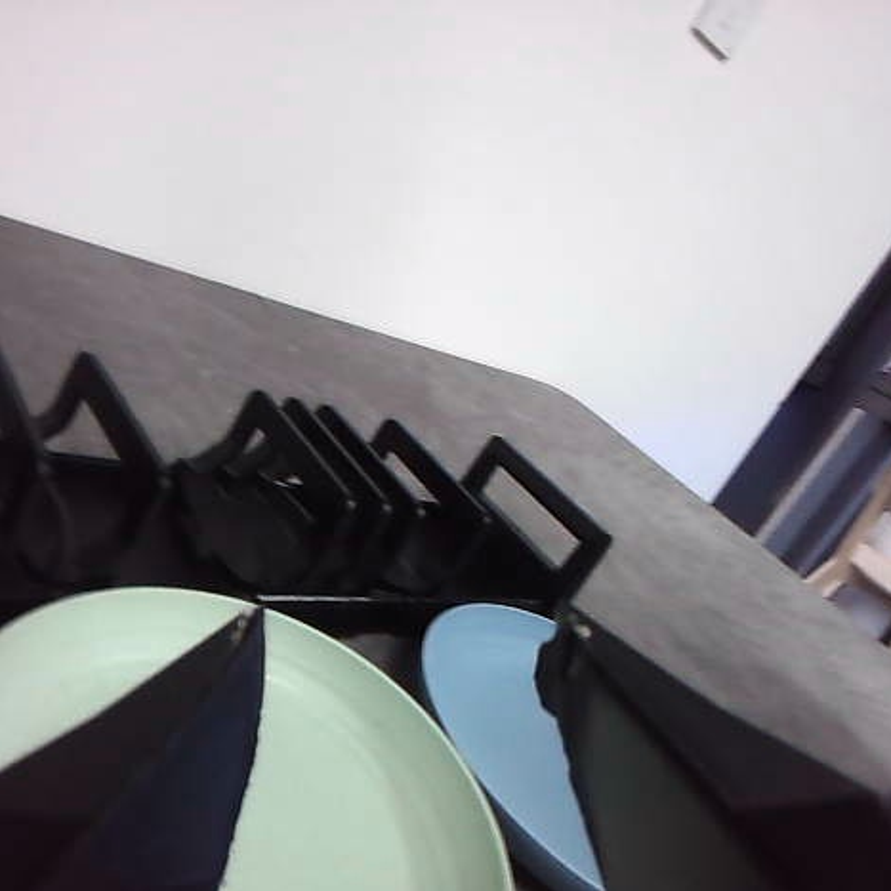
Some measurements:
forward distance from fingertips along the gripper's axis to the green plate near column 367, row 819: 0.150 meters.
end effector lateral offset to the blue plate near column 481, row 647: Right by 0.040 meters.
gripper advance to level with the blue plate near column 481, row 647: 0.293 meters.
Tool tip up/down in camera frame to the green plate near column 367, row 819: Down.
left or right from the gripper to the green plate near column 367, row 819: Left.
